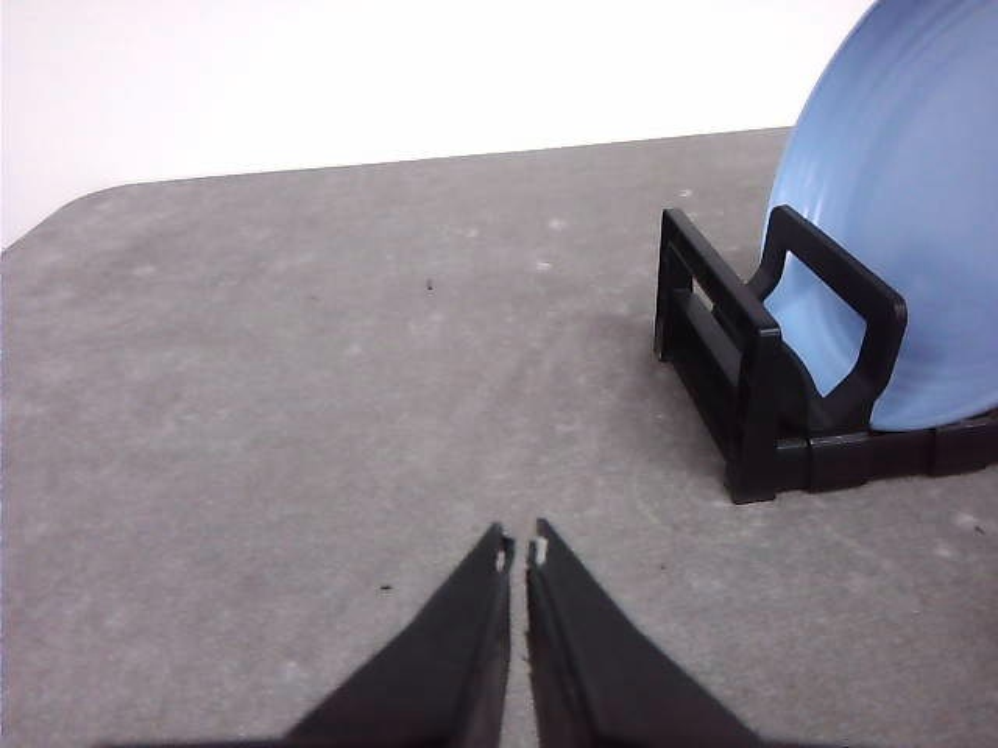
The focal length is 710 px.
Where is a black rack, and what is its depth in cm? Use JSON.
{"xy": [785, 437], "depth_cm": 28.0}
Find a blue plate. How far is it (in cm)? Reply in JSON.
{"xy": [889, 164], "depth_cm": 33.4}
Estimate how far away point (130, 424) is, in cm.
35.4
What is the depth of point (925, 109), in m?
0.32
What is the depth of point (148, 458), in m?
0.33
